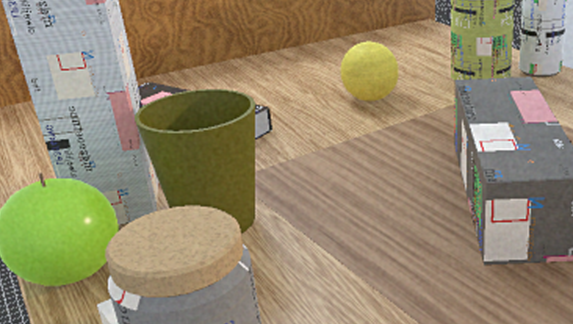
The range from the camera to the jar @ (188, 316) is 34 centimetres.
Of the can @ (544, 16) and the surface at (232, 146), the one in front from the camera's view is the surface at (232, 146).
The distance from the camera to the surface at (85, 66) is 54 centimetres.
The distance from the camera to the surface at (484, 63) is 78 centimetres.
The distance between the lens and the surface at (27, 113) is 86 centimetres.
